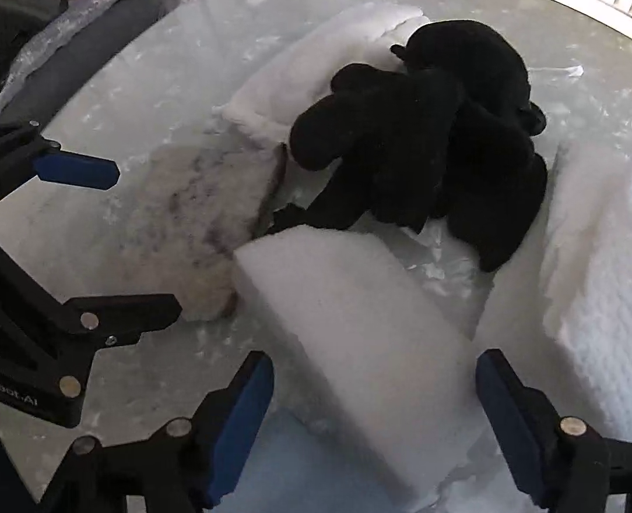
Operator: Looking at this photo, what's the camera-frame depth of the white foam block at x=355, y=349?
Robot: The white foam block at x=355, y=349 sits about 120 mm away.
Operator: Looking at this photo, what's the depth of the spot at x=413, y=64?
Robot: The spot at x=413, y=64 sits about 160 mm away.
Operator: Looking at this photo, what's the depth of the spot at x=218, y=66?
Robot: The spot at x=218, y=66 sits about 257 mm away.
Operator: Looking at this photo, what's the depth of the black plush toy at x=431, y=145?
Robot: The black plush toy at x=431, y=145 sits about 135 mm away.
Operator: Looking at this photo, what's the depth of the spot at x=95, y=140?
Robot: The spot at x=95, y=140 sits about 252 mm away.
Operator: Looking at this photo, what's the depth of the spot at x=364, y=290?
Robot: The spot at x=364, y=290 sits about 132 mm away.
